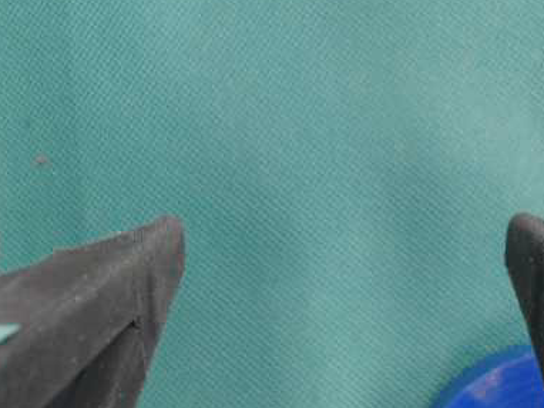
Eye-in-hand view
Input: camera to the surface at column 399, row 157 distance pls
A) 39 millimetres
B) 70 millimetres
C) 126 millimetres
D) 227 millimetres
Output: D)
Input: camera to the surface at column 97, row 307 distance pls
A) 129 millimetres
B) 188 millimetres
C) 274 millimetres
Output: A)
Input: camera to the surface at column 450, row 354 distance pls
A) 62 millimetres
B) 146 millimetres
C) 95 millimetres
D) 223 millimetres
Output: D)
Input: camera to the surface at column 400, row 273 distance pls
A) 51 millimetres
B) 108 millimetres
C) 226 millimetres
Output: C)
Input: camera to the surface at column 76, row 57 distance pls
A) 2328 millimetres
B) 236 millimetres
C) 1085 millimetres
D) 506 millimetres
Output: B)
